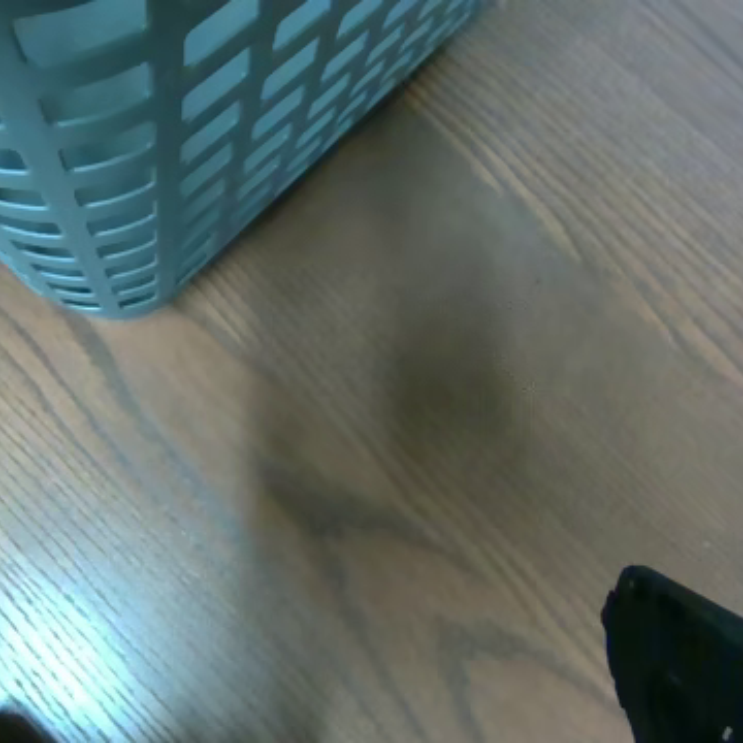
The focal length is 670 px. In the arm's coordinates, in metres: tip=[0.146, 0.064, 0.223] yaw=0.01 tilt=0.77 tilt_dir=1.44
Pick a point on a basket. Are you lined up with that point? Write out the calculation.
Basket: pixel (104, 124)
Where the gripper would land if lowered vertically: (208, 591)
Offset right in the picture ≈ -0.036 m
Offset up in the picture ≈ 0.106 m
Picture right, in the arm's axes = (cos(yaw), sin(yaw)) = (cos(0.01), sin(0.01)) = (1.000, 0.010)
Picture up, in the arm's axes = (-sin(yaw), cos(yaw)) = (-0.010, 1.000)
Move = offset right * picture right + offset up * picture up = -0.036 * (1.000, 0.010) + 0.106 * (-0.010, 1.000) = (-0.037, 0.106) m
New position = tip + move = (0.146, 0.064) + (-0.037, 0.106) = (0.109, 0.170) m
Length of the move = sqrt((-0.037)^2 + 0.106^2) = 0.112 m
Lined up (within 0.02 m)? 0.112 >= 0.02, so no
